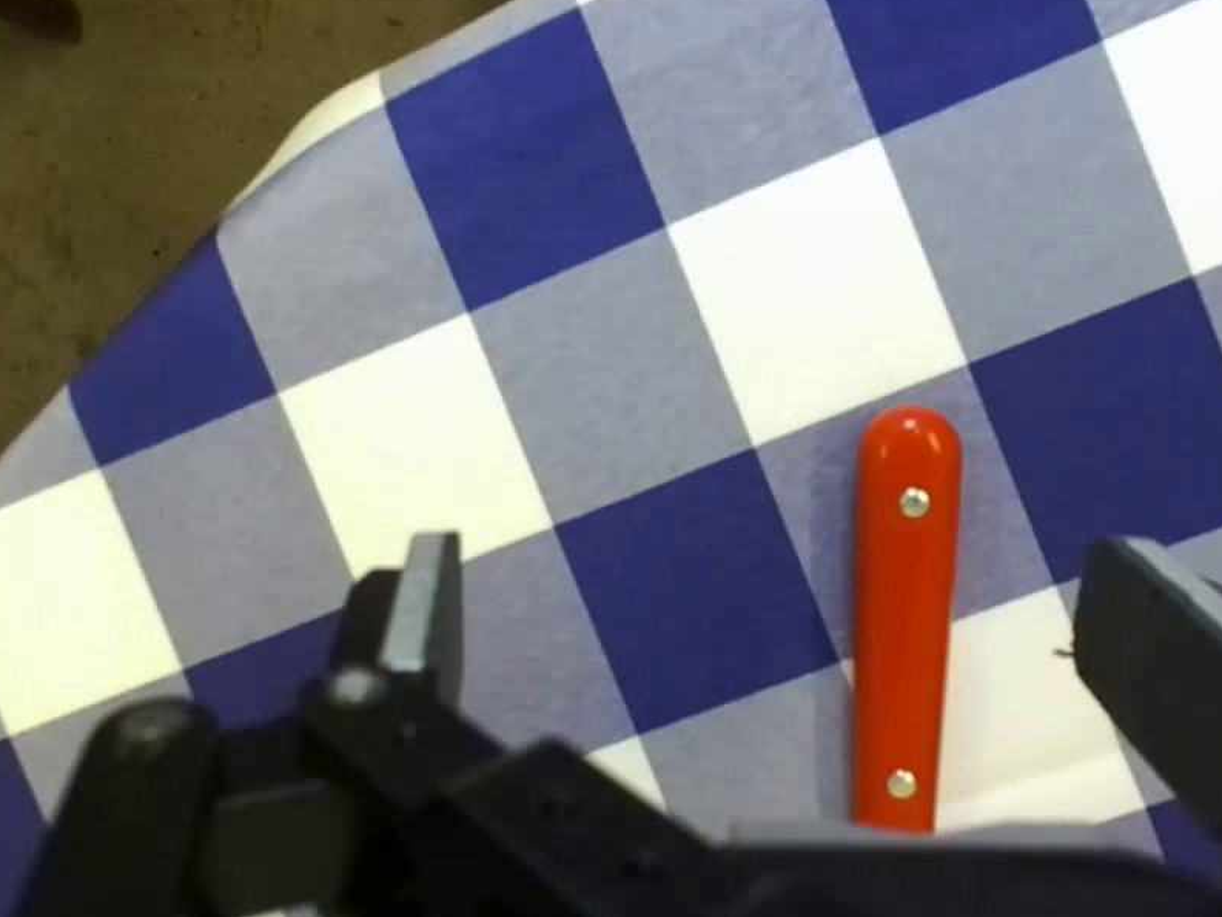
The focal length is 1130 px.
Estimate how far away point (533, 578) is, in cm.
21.6
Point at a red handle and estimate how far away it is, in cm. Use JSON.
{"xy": [911, 447], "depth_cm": 19.4}
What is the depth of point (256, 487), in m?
0.222
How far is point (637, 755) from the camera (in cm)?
21.7
